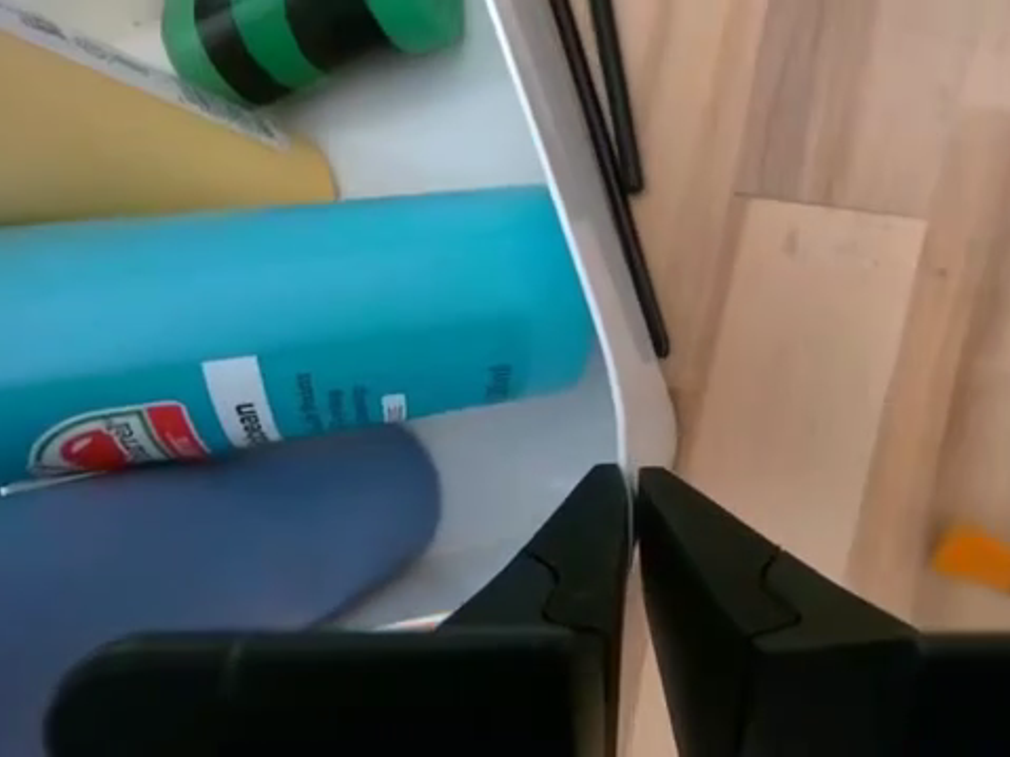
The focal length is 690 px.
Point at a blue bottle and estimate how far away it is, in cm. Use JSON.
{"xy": [112, 344], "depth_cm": 11.3}
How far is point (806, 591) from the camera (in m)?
0.065
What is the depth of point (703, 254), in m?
0.171
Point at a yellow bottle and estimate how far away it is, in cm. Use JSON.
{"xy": [47, 133], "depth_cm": 13.4}
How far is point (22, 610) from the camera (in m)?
0.107
